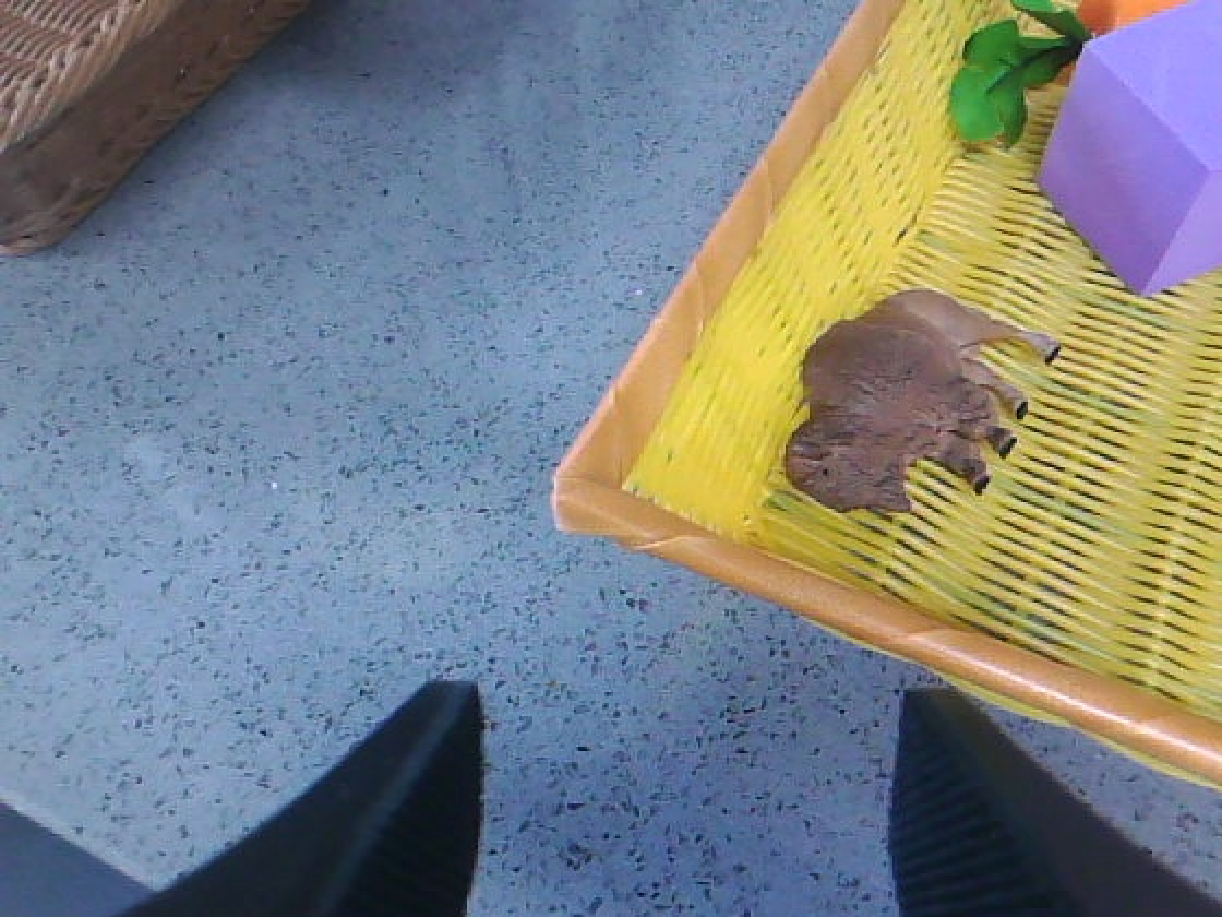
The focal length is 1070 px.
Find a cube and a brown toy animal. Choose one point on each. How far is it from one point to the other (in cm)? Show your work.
Cube: pixel (1205, 121), depth ≈ 30.8 cm
Brown toy animal: pixel (900, 383), depth ≈ 29.1 cm
Offset across the image ≈ 11.7 cm
Depth offset = 30.8 − 29.1 = 1.7 cm
Straight-line distance = √(offset across the image² + depth offset²) = √(11.7² + 1.7²) = 11.8 cm
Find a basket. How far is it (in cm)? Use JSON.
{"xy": [1166, 584], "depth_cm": 28.7}
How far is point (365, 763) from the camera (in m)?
0.092
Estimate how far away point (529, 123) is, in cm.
40.0
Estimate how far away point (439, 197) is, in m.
0.381
